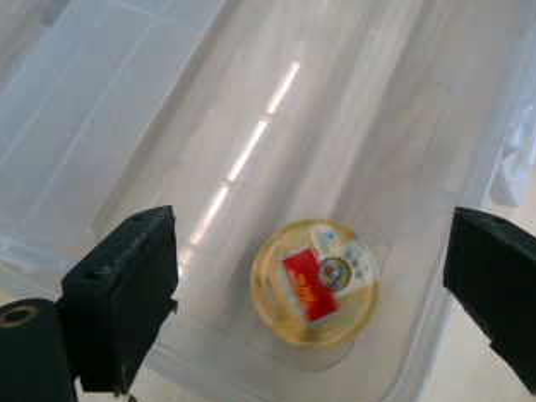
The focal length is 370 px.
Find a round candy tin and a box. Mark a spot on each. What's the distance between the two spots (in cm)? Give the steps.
Round candy tin: pixel (315, 274), depth ~ 20.5 cm
Box: pixel (264, 115), depth ~ 26.3 cm
Offset in the image plane ~ 10.6 cm
Depth offset = 26.3 - 20.5 = 5.8 cm
Total distance = sqrt(offset in the image plane**2 + depth offset**2) = sqrt(10.6**2 + 5.8**2) = 12.1 cm
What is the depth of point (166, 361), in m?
0.221
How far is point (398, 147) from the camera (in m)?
0.254
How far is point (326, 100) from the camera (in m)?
0.265
